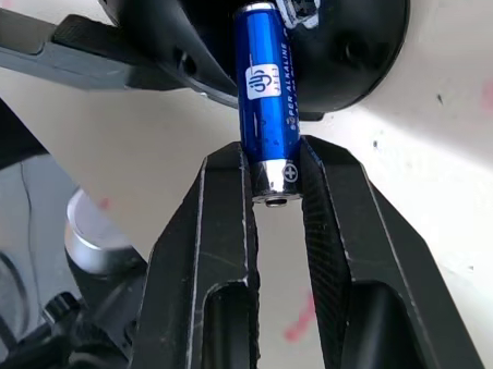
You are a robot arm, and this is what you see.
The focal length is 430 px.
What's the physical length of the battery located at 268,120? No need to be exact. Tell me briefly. Roughly 2 in at its longest.
